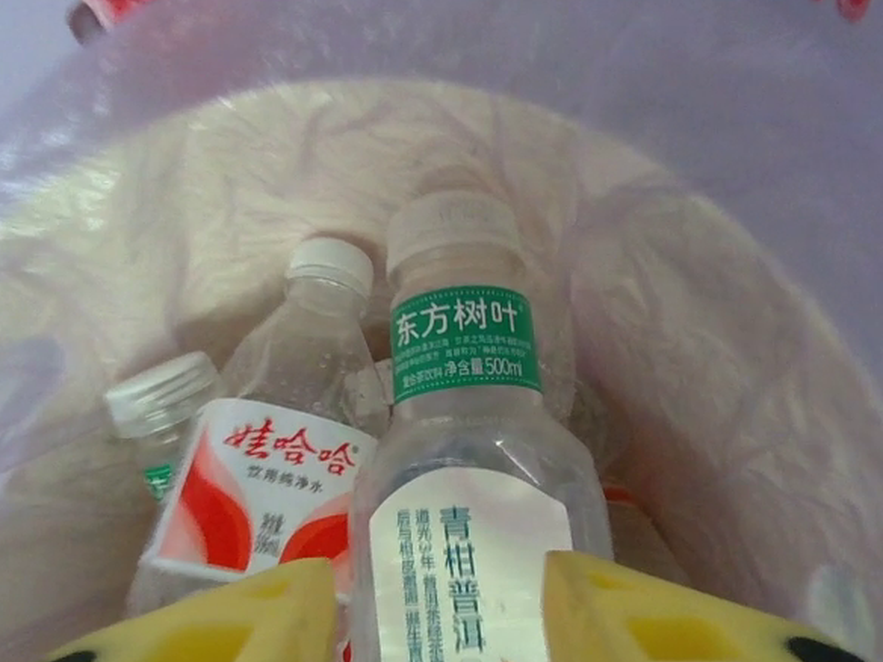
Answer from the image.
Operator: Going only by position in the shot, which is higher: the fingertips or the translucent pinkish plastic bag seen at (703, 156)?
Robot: the translucent pinkish plastic bag seen at (703, 156)
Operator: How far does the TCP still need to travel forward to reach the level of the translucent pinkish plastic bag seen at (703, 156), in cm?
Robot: 6.9 cm
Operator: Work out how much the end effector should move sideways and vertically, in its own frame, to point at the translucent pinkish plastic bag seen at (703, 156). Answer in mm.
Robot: 60 mm to the right, then 57 mm up
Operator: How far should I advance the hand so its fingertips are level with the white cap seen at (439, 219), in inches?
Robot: 3.7 in
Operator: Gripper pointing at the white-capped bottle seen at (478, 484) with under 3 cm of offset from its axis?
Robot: yes
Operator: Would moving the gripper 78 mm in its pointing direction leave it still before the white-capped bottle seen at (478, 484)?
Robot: no
